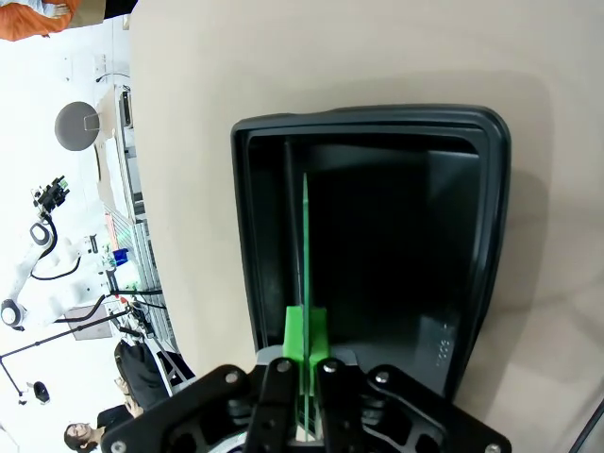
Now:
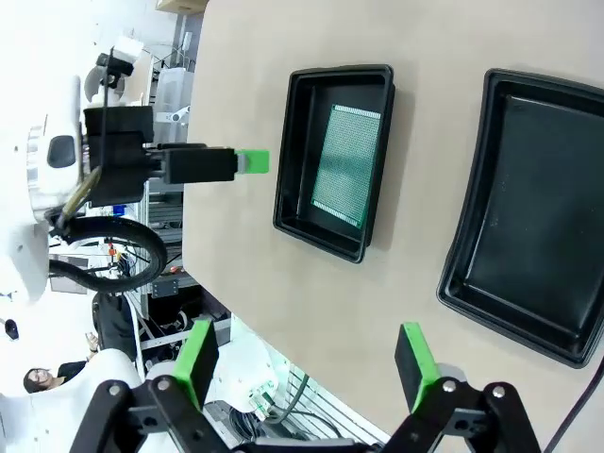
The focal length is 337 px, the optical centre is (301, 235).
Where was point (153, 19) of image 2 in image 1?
[123, 40]
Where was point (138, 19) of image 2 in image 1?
[107, 44]
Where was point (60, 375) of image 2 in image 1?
[100, 425]
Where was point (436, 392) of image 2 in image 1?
on the gripper
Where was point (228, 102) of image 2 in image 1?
[171, 161]
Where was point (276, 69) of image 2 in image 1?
[217, 106]
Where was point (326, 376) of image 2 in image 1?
out of view
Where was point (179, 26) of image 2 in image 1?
hidden
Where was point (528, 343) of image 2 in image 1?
out of view
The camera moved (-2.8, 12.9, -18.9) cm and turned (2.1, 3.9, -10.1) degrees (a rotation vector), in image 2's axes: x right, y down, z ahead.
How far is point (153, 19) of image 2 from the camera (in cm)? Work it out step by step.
Same point in image 1: (123, 40)
Lens distortion: too large to triangulate
Depth by eye ≈ 251.7 cm
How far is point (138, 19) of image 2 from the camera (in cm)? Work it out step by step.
Same point in image 1: (107, 44)
Lens distortion: too large to triangulate
Depth by eye ≈ 243.0 cm
